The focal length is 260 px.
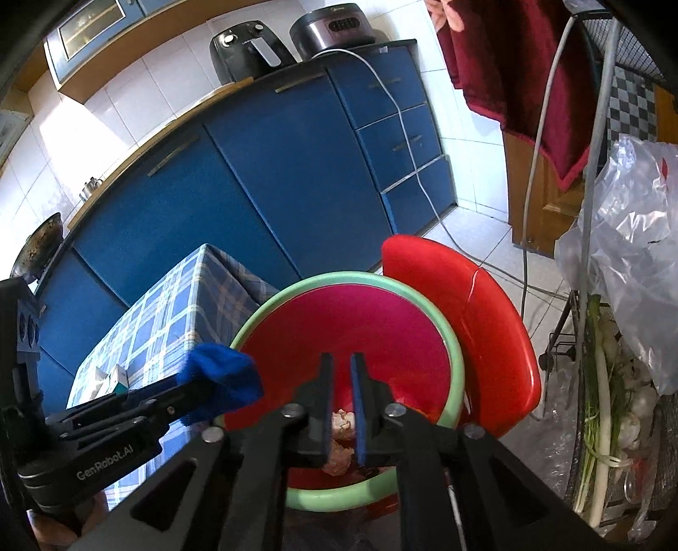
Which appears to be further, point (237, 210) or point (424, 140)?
point (424, 140)

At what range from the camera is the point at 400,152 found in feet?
2.63

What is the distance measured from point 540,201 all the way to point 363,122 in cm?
60.9

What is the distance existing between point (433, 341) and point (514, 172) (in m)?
0.72

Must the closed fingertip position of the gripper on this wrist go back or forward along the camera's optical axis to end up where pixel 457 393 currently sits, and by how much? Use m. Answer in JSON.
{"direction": "forward", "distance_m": 0.039}

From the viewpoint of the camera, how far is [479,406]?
0.23m

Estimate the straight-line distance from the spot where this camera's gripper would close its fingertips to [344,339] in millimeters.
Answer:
228

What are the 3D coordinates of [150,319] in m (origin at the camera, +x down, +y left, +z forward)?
(0.039, 0.291, 0.320)

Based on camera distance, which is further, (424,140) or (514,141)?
(424,140)

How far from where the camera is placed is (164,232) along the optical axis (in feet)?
1.76

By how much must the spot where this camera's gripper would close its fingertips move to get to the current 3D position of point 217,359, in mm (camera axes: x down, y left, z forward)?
(5, 78, 17)

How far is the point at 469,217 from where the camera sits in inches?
39.30

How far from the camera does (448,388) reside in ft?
0.66

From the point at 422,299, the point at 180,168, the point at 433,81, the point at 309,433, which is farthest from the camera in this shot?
the point at 433,81

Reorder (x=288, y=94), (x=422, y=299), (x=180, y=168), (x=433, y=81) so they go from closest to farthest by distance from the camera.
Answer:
(x=422, y=299) < (x=180, y=168) < (x=288, y=94) < (x=433, y=81)

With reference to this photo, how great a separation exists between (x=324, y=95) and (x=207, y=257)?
571 millimetres

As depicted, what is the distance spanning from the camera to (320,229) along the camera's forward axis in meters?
0.79

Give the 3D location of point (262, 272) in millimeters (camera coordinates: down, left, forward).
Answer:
(-64, 229, 748)

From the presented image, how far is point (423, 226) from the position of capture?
40.10 inches

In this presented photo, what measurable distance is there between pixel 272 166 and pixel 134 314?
493 mm

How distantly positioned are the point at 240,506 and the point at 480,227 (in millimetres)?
1126

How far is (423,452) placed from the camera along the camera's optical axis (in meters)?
0.06

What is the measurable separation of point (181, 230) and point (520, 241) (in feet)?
3.54

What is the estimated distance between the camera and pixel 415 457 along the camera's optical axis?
0.183 feet

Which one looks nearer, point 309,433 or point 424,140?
point 309,433

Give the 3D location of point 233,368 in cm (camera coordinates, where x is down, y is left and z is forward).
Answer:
(4.5, 6.5, 14.5)

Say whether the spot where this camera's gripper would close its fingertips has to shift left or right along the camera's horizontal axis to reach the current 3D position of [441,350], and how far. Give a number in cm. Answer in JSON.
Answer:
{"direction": "right", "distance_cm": 9.5}
